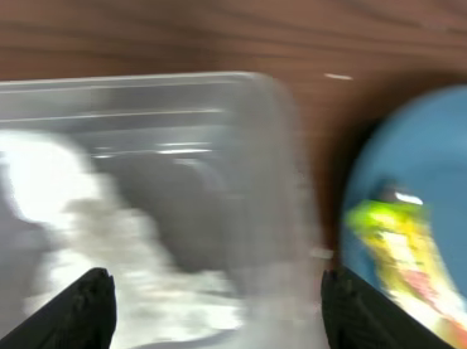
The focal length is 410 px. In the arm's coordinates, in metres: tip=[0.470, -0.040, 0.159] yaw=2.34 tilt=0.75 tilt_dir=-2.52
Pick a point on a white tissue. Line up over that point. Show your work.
White tissue: at (179, 306)
Going straight down, the gripper lands at: (181, 275)
Error right in the picture: about 0.000 m
Error up in the picture: about -0.015 m
Picture right, in the arm's axes = (cos(yaw), sin(yaw)) = (cos(2.34), sin(2.34)) = (-0.696, 0.718)
Picture up, in the arm's axes = (-sin(yaw), cos(yaw)) = (-0.718, -0.696)
Move = error right * picture right + error up * picture up = 0.000 * (-0.696, 0.718) + (-0.015) * (-0.718, -0.696) = (0.011, 0.010) m
Target = tip + move = (0.470, -0.040) + (0.011, 0.010) = (0.481, -0.030) m
Distance to move = sqrt(0.011^2 + 0.010^2) = 0.015 m
Lined up before moving (within 0.02 m)? 0.015 < 0.02, so yes
